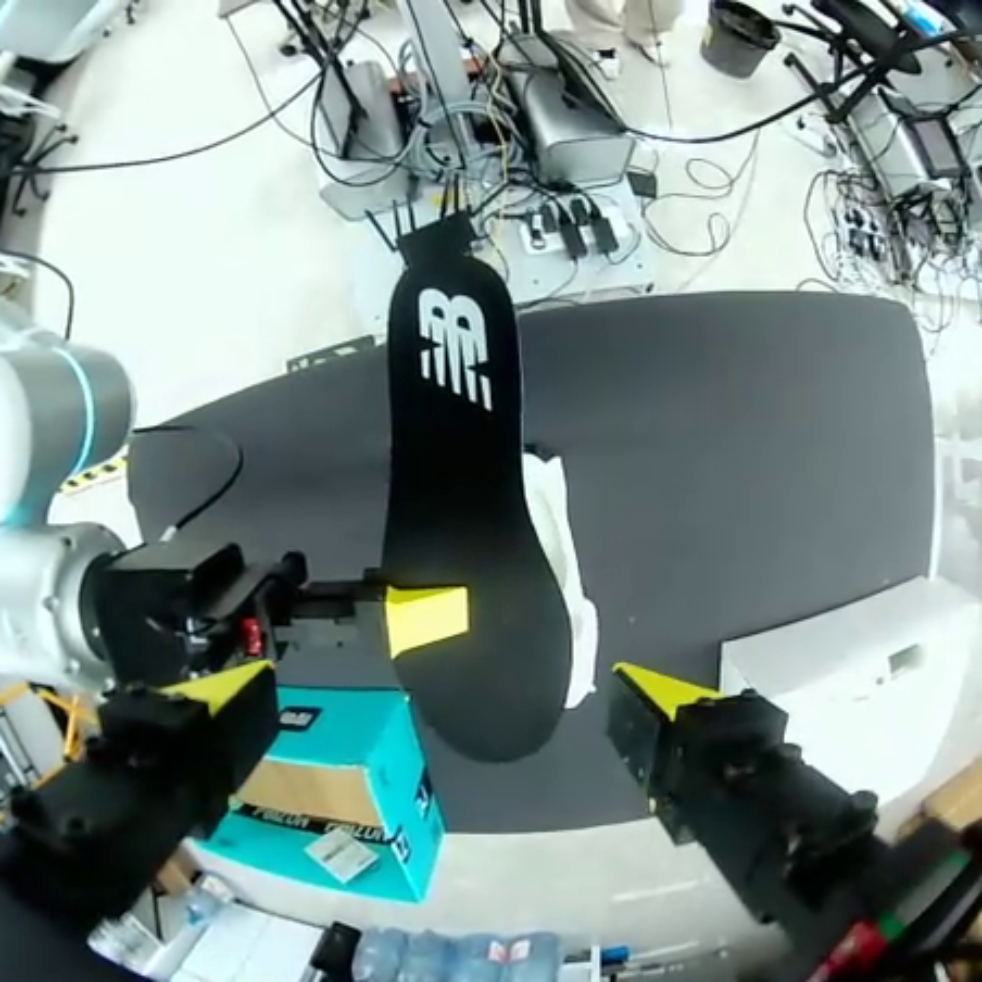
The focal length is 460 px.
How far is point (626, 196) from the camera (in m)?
0.913
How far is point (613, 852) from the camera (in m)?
1.458
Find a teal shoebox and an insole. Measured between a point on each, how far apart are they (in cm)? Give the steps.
Teal shoebox: pixel (333, 813), depth: about 63.2 cm
Insole: pixel (487, 689), depth: about 21.4 cm
Difference across the image: about 46.2 cm
Depth difference = 63.2 - 21.4 = 41.8 cm
Total distance = sqrt(difference across the image^2 + depth difference^2) = sqrt(46.2^2 + 41.8^2) = 62.3 cm
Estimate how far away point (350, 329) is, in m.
1.269
